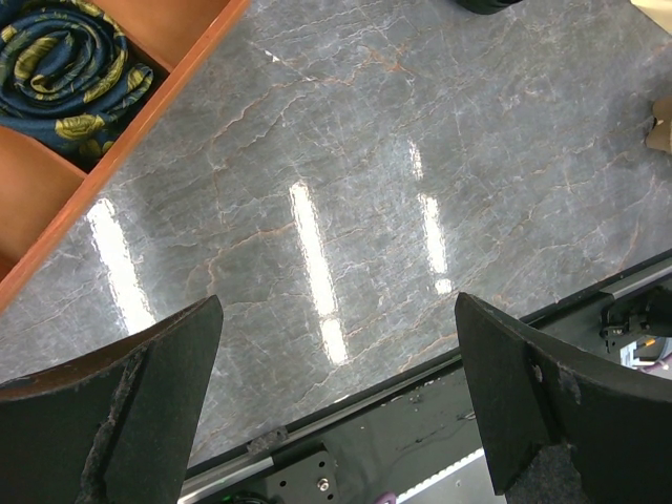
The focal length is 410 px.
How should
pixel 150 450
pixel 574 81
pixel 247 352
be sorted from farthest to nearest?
1. pixel 574 81
2. pixel 247 352
3. pixel 150 450

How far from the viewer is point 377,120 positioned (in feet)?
1.228

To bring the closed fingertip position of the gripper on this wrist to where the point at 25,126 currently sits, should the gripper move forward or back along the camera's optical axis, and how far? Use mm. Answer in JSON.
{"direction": "forward", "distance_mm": 70}

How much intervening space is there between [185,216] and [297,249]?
0.318 ft

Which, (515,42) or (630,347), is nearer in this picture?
(515,42)

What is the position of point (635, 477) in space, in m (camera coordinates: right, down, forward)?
(0.044, 0.034, 0.061)

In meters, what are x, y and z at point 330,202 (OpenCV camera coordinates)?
(-0.010, -0.046, 0.369)

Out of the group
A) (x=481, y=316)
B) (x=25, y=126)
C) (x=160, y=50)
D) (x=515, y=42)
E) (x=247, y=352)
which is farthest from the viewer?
(x=515, y=42)

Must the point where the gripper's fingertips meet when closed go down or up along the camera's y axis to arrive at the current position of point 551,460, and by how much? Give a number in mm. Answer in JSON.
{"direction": "down", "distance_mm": 23}

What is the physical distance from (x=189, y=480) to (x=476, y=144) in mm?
420

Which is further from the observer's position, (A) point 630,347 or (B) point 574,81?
(A) point 630,347

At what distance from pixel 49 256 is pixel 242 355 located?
0.536 ft

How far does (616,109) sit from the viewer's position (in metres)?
0.503

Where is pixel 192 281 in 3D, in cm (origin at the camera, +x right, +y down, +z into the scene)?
(-12.0, 2.3, 33.1)

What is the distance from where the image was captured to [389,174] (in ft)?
1.274

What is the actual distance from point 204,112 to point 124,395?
0.275 m

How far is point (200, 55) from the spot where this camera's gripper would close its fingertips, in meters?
0.207

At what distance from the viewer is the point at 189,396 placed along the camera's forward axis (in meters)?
0.119

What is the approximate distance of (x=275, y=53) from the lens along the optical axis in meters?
0.329

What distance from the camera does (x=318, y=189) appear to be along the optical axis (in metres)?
0.362

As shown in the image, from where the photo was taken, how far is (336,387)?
1.320ft

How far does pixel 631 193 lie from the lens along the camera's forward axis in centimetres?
54.0

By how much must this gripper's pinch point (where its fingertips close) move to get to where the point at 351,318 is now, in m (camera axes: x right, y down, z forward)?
(0.011, 0.044, 0.247)

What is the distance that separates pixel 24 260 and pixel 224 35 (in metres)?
0.205

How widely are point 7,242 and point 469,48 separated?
0.420 meters

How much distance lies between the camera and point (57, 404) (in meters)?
0.065

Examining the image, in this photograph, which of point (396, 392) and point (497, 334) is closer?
point (497, 334)
